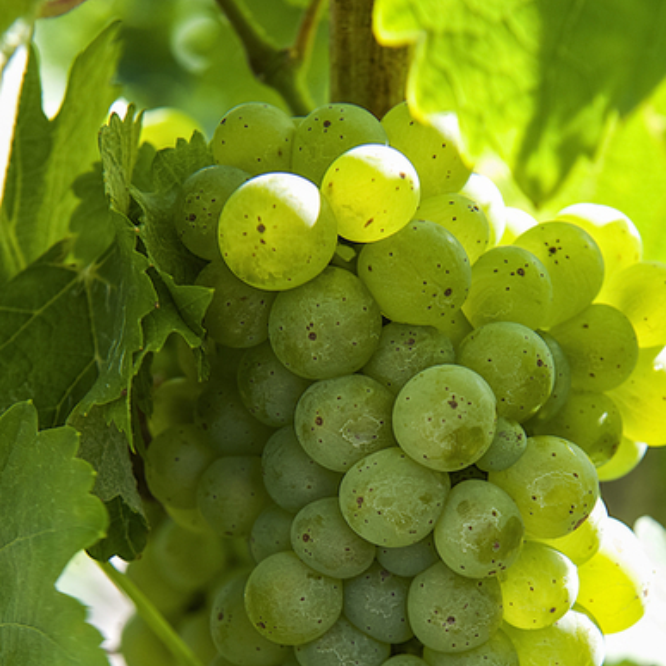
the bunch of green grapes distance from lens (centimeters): 20.0
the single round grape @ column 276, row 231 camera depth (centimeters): 19.4
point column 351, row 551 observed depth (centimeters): 20.7
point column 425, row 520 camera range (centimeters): 20.2
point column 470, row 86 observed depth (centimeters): 20.0
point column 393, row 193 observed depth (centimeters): 19.8
